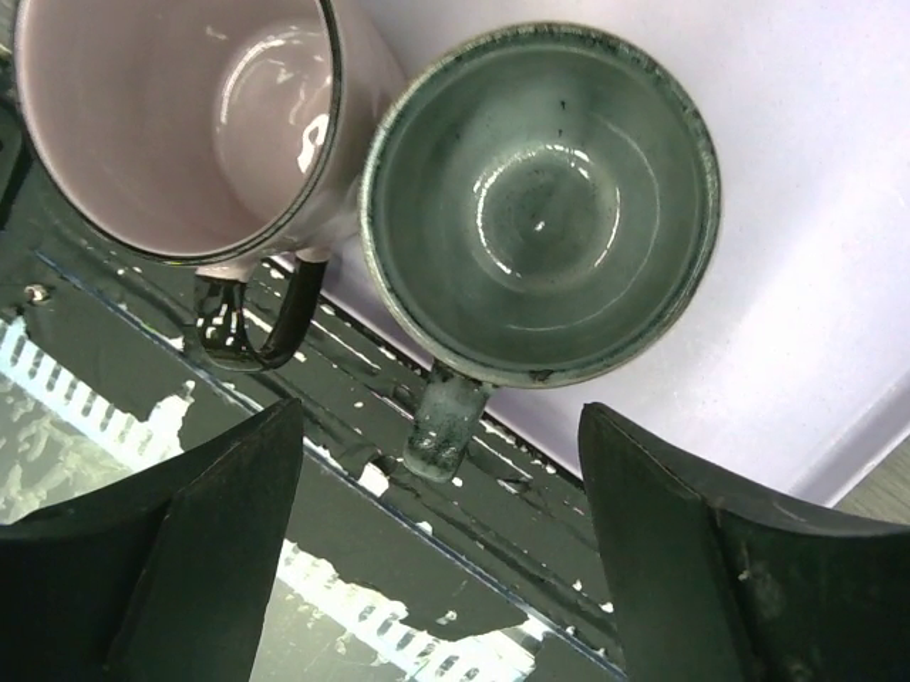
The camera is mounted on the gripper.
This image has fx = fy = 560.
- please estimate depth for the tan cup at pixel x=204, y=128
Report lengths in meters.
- about 0.204 meters
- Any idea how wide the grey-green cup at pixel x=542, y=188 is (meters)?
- about 0.079 meters
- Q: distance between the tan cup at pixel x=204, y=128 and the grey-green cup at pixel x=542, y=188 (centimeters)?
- about 12.6 centimeters
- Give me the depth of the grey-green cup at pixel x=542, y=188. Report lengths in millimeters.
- about 188 millimeters
